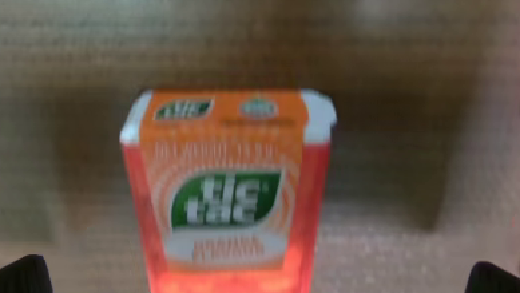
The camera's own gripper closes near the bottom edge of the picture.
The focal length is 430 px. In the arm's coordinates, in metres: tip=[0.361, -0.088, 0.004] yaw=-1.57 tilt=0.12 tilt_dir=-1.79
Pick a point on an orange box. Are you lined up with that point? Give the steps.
Orange box: at (227, 221)
Where the gripper would land: (249, 287)
Gap right in the picture ≈ -0.004 m
Gap up in the picture ≈ 0.021 m
Picture right, in the arm's axes = (cos(yaw), sin(yaw)) = (cos(-1.57), sin(-1.57)) = (0.001, -1.000)
Picture up, in the arm's axes = (-sin(yaw), cos(yaw)) = (1.000, 0.001)
Move = gap right × picture right + gap up × picture up = -0.004 × (0.001, -1.000) + 0.021 × (1.000, 0.001) = (0.021, 0.004) m
Goal = tip + move = (0.361, -0.088) + (0.021, 0.004) = (0.382, -0.084) m
Length of the move = √(0.021² + 0.004²) = 0.021 m
Lined up (within 0.02 m)? 0.021 ≥ 0.02, so no
